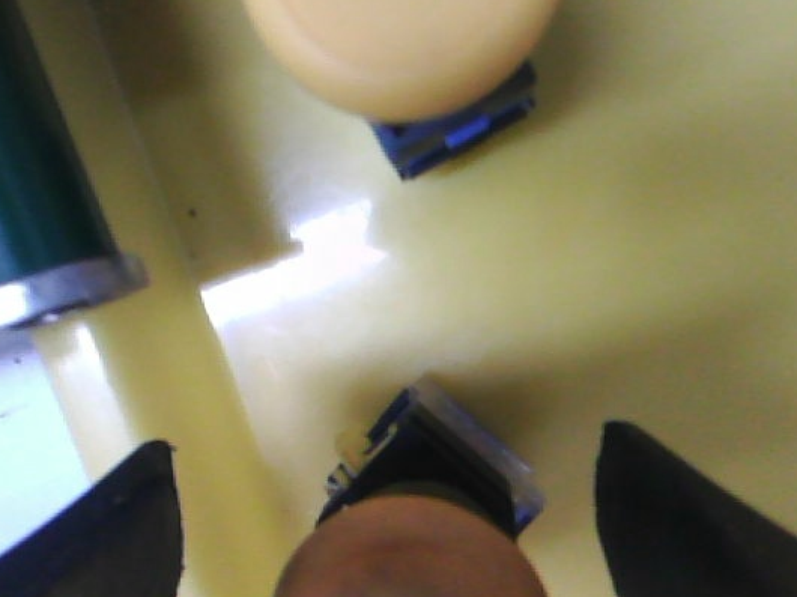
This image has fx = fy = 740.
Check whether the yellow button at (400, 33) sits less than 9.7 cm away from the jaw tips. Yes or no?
yes

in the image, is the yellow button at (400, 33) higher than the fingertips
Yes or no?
yes

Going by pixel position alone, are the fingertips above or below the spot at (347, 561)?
above

